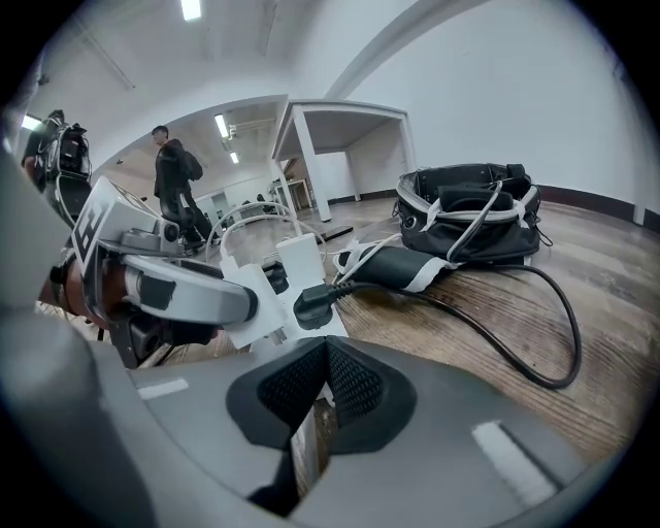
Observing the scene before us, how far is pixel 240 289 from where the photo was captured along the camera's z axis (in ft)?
0.297

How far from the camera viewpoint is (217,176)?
4.802m

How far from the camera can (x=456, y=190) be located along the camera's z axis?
0.595ft

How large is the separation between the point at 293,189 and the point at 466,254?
4429 mm

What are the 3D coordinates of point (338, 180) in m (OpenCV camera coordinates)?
(0.153, -1.275, 2.312)

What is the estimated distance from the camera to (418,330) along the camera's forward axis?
13.3 centimetres

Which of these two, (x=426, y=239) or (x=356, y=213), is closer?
(x=426, y=239)

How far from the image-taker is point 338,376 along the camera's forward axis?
85mm

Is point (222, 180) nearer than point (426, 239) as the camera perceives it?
No

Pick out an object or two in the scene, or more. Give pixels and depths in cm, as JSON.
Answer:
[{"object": "black plug", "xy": [315, 302], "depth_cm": 12.8}, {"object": "black bag", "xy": [469, 211], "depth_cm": 14.6}]

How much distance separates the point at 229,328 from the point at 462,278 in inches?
10.36

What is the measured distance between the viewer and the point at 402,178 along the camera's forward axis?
0.424 m

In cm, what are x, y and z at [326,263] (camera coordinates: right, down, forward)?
(-0.6, 0.6, 35.0)

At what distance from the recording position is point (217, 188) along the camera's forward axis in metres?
4.935

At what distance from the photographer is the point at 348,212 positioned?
1.072 m

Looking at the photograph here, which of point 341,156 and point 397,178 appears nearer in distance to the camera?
point 397,178

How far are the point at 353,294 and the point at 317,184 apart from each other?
839 mm

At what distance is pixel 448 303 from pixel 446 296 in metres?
0.014
